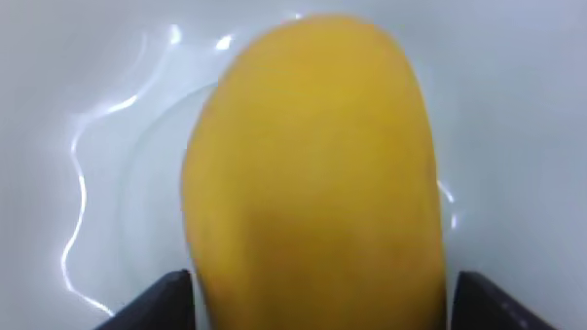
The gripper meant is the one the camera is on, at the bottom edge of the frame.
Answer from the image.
- how far left or right do the fingers have to go to be in line with the mango near x=311, y=204
- Left by 0.1 in
- Vertically, in the tool's frame, how far is it from the tool tip's line to the mango near x=311, y=204?
- Up by 1.5 in
